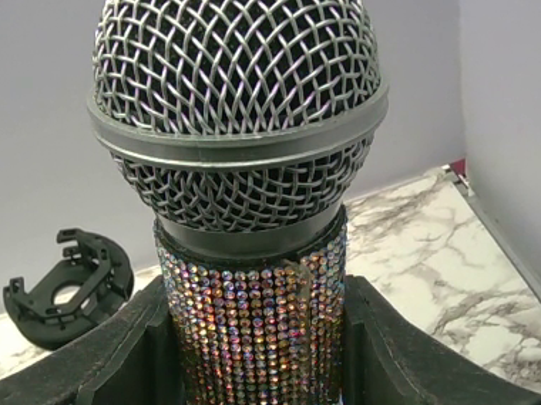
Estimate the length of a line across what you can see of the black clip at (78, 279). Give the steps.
Real span ≈ 10.3 cm
Edge pixels: (24, 335), (115, 243)
Span in the image = √((115 - 24)² + (335 - 243)²) = 129 px
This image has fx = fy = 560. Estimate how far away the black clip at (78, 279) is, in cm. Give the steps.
Distance from the camera = focal length · real span / span in the image = 560 · 10.3 / 129 = 44.7 cm
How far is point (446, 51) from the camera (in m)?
0.682
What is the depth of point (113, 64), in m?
0.084
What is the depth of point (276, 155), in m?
0.080
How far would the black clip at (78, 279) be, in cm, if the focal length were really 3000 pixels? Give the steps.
Distance from the camera = focal length · real span / span in the image = 3000 · 10.3 / 129 = 239.5 cm
